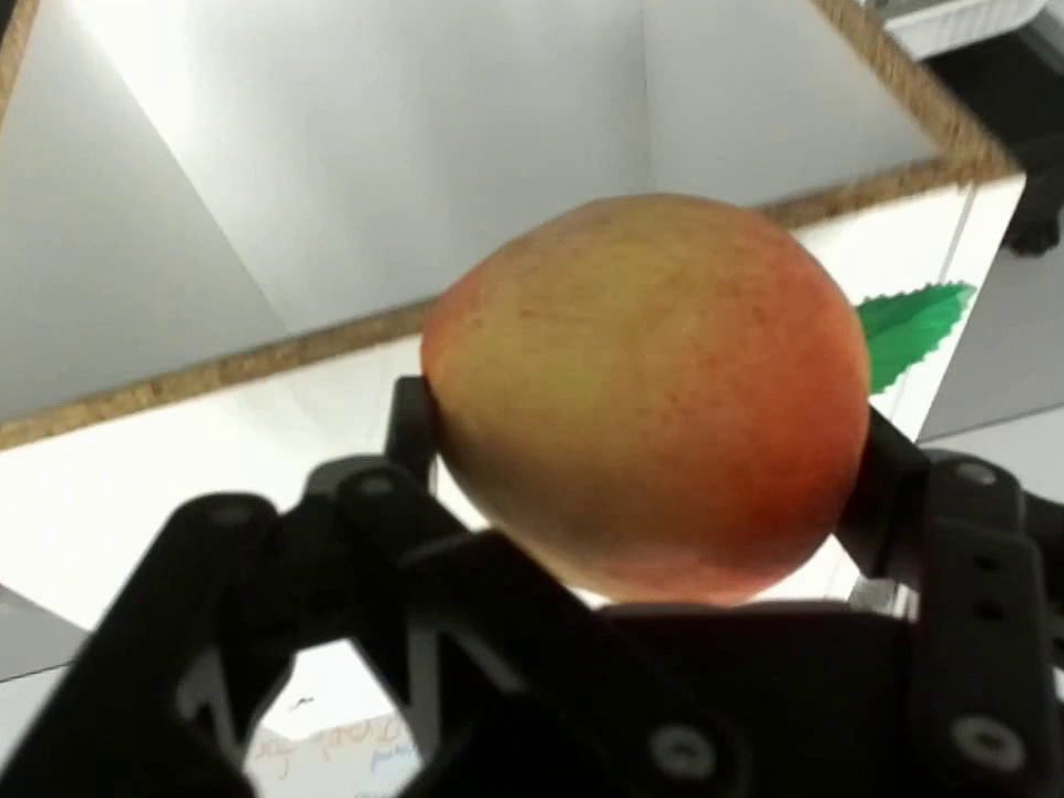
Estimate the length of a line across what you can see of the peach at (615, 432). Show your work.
Actual size ~ 7.1 cm
Opposite edges: (489, 520), (833, 280)
Size in pixels = sqrt((833 - 489)**2 + (520 - 280)**2) = 419 px
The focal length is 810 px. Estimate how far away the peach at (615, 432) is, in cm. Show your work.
Distance from the camera = focal length * actual size / size in pixels = 810 * 7.1 / 419 = 13.7 cm
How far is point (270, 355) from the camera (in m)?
0.21
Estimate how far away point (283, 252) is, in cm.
52.5
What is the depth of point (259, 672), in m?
0.11
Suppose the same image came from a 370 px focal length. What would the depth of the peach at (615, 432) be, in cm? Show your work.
Distance from the camera = focal length * actual size / size in pixels = 370 * 7.1 / 419 = 6.3 cm
